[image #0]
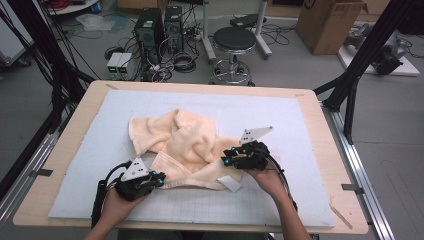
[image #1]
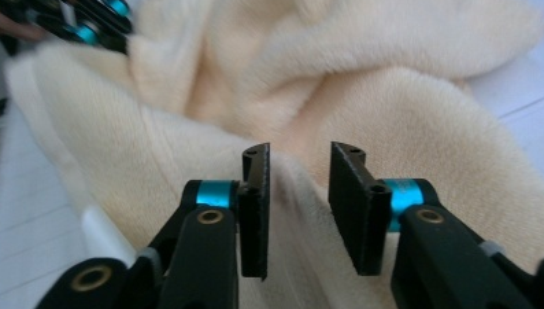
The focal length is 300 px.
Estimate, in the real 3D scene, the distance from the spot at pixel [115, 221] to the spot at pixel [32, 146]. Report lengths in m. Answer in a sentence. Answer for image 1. My estimate is 0.131 meters.
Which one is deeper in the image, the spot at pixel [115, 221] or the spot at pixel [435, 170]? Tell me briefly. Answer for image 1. The spot at pixel [115, 221].
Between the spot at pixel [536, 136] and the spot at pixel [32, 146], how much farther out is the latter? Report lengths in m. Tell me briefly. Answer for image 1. 0.045 meters, approximately.
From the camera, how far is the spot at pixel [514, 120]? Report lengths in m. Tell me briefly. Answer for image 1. 0.176 meters or so.
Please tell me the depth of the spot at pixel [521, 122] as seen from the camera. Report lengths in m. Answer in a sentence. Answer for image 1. I'd estimate 0.174 meters.
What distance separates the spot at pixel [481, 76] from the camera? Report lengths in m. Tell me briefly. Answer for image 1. Somewhere near 0.199 meters.
